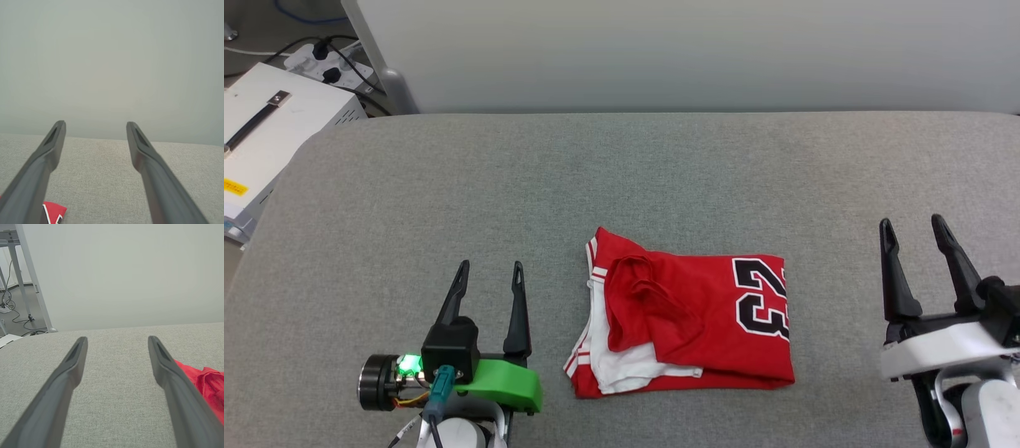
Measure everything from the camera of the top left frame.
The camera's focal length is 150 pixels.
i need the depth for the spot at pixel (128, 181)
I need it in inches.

11.6

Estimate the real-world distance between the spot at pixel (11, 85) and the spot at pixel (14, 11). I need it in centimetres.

25.7

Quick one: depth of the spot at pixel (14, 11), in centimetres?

45.1

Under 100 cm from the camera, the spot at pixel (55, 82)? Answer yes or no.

yes

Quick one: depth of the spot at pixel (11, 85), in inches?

21.5

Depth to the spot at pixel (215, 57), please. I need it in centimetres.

50.1

